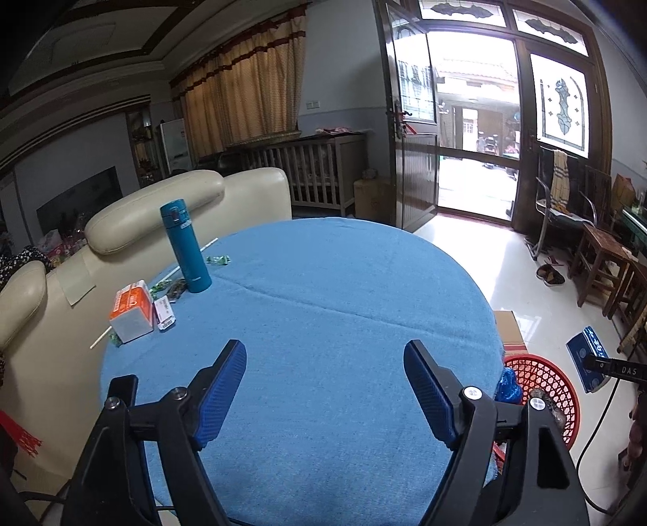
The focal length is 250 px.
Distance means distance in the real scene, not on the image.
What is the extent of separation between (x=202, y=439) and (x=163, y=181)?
0.880 meters

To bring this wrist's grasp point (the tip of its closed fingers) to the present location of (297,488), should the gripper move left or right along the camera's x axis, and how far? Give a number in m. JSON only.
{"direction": "left", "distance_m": 0.028}

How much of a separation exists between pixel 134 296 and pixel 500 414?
60.1 cm

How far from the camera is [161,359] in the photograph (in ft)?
1.236

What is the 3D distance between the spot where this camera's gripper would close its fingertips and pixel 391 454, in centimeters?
21.2

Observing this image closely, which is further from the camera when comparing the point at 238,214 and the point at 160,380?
the point at 238,214

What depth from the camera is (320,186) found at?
2.234 metres

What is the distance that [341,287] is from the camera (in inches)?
20.28

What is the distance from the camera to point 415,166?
5.833 feet

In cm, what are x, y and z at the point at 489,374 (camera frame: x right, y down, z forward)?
(24.9, 14.4, 29.0)

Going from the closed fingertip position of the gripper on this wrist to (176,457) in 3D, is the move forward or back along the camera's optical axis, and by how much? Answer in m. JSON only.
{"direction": "back", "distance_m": 0.084}

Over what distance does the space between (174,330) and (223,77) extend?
3.899 meters

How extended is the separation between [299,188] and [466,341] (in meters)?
2.301

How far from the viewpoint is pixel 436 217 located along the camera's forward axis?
238.6cm

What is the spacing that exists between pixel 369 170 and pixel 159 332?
2.435 m

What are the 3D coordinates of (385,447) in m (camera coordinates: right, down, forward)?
(0.074, 0.201, 0.238)

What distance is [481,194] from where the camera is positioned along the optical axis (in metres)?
2.280

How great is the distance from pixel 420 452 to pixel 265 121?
138.66 inches

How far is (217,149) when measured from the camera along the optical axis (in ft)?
11.120

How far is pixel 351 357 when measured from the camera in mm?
363

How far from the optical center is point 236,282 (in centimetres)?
57.0

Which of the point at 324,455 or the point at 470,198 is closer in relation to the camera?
the point at 324,455

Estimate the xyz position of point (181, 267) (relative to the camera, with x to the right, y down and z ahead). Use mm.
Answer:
(-333, -24, 518)

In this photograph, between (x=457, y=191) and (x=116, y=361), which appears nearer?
(x=116, y=361)

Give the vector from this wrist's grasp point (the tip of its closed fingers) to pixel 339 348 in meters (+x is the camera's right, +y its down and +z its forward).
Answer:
(0.026, 0.077, 0.249)

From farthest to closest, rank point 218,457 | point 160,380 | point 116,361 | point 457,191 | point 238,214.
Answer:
point 457,191 > point 238,214 > point 116,361 > point 160,380 > point 218,457

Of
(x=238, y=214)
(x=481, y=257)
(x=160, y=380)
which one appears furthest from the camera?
(x=481, y=257)
